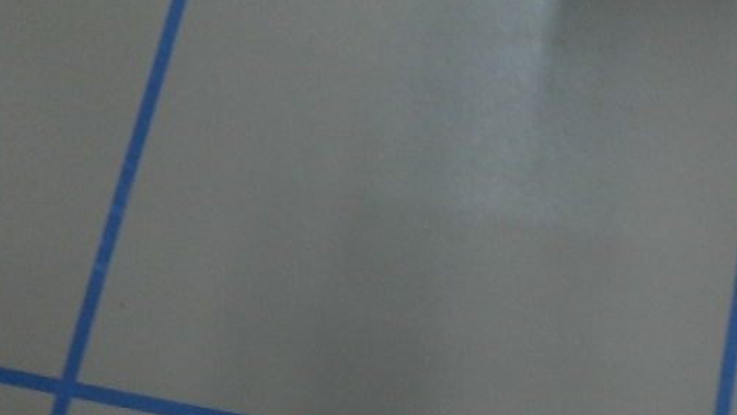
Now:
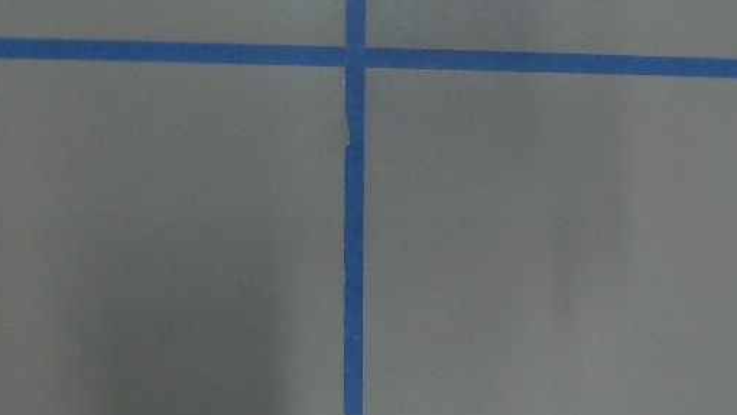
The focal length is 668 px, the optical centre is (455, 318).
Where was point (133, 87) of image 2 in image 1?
out of view
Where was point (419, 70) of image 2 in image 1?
out of view
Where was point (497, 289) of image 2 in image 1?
out of view
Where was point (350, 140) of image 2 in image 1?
out of view
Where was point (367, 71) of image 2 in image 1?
out of view
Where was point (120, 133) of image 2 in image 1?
out of view
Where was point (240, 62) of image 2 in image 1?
out of view
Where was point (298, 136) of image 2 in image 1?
out of view
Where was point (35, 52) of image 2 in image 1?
out of view
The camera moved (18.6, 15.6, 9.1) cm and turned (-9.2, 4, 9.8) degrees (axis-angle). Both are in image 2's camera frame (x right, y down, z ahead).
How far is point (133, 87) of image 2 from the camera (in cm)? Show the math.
Same point in image 1: out of view, so can't triangulate
Depth by eye ≈ 33.0 cm
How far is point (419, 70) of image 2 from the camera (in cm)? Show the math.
Same point in image 1: out of view, so can't triangulate
Depth by eye ≈ 33.9 cm
